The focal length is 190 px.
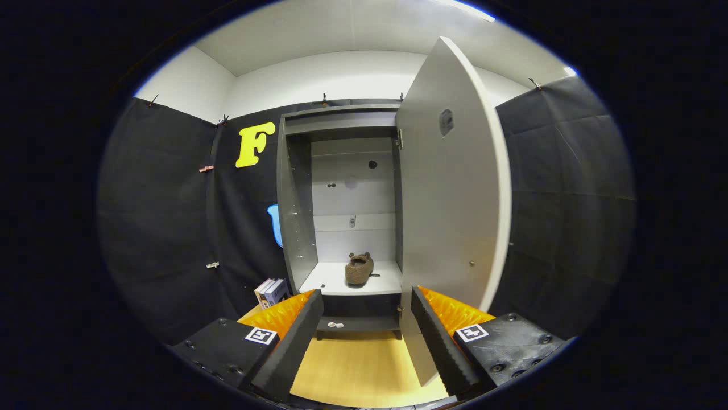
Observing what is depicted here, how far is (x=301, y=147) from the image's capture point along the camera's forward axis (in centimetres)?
62.7

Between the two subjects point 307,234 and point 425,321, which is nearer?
point 425,321

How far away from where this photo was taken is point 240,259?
0.94m

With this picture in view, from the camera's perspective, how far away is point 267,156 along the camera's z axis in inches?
37.81

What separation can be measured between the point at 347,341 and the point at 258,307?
0.54 metres

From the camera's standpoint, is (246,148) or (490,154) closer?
(490,154)

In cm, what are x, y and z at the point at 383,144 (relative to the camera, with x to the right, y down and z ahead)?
(6.4, -33.5, 75.9)

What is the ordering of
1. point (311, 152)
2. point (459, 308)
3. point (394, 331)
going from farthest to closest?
point (311, 152), point (394, 331), point (459, 308)

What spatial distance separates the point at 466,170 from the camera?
199 mm

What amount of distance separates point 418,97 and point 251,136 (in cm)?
112.7

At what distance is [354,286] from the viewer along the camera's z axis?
565mm

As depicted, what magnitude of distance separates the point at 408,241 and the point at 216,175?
4.058ft

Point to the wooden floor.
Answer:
(358, 370)

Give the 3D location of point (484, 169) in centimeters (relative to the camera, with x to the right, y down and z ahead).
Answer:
(12.1, -5.1, 16.4)

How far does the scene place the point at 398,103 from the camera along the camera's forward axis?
1.00m

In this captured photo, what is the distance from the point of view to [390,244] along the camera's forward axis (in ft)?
2.61

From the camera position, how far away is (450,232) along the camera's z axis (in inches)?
9.91

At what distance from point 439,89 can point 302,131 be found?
418 mm
